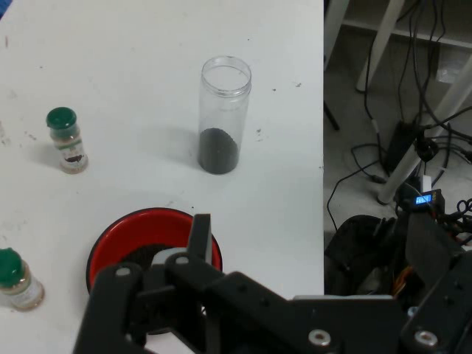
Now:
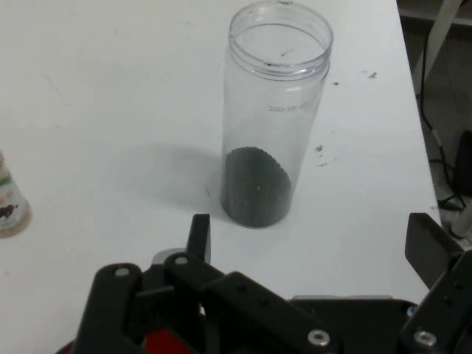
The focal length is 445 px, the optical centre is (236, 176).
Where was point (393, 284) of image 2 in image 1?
[290, 206]
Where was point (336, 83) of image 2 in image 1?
[274, 89]
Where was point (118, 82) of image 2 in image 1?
[135, 83]
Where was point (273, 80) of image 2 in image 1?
[221, 97]
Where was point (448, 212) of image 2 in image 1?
[377, 184]
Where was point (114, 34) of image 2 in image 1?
[132, 50]
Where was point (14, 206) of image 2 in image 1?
[82, 156]
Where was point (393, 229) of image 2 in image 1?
[295, 178]
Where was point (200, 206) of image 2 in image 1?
[185, 161]
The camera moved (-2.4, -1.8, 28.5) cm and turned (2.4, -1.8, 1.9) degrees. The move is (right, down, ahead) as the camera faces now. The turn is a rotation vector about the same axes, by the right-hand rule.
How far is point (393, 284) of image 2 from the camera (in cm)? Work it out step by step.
In image 1: (290, 206)
Lens distortion: small
Corrected for the turn = (290, 206) rotated by (-2.4, 1.8, -1.9) degrees = (306, 223)
Disparity in x = 306 − 393 = -87 px
Pixels from centre = 306 − 236 = 70 px
Depth = (focal length × move right − pixels from centre × move ahead) / disparity = (445 × (-2.4) − 70 × 28.5) / (-87) = (-1068 − 1995) / (-87) = -3063 / (-87) = 35.2 cm
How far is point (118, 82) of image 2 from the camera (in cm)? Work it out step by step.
In image 1: (135, 83)
Lens distortion: small
Corrected for the turn = (135, 83) rotated by (-2.4, 1.8, -1.9) degrees = (148, 106)
Disparity in x = 148 − 118 = 30 px
Pixels from centre = 148 − 236 = -88 px
Depth = (focal length × move right − pixels from centre × move ahead) / disparity = (445 × (-2.4) − (-88) × 28.5) / 30 = (-1068 − (-2508)) / 30 = 1440 / 30 = 48.0 cm
